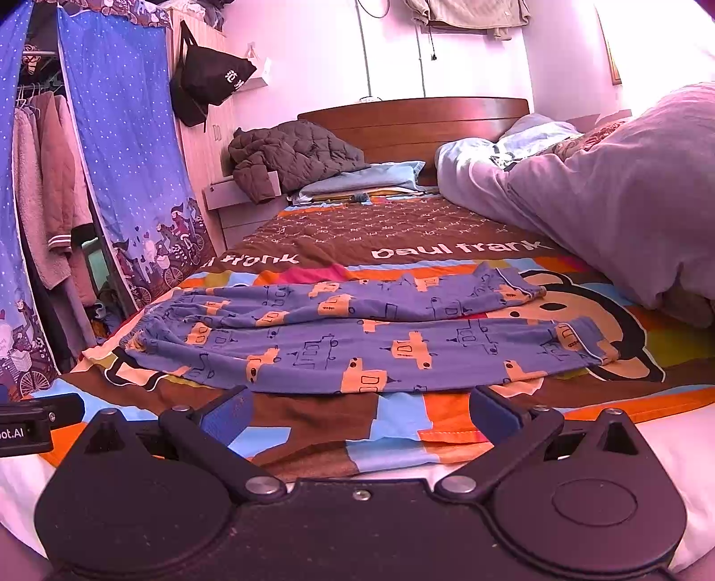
(1) Any idea how far the surface at (225,135) is from the surface at (592,273)? Tell me briefly.
Solution: Roughly 203 centimetres.
(2) Tell me which of the surface at (267,55) and the surface at (199,102) sits nearer to the lens. Tell me briefly.
Solution: The surface at (199,102), it seems.
(3) What's the depth to the surface at (225,135)? Tell me briefly.
Solution: Maybe 174 centimetres.
(4) The surface at (419,233) vs the surface at (531,103): is the first one nearer the camera?
Solution: Yes.
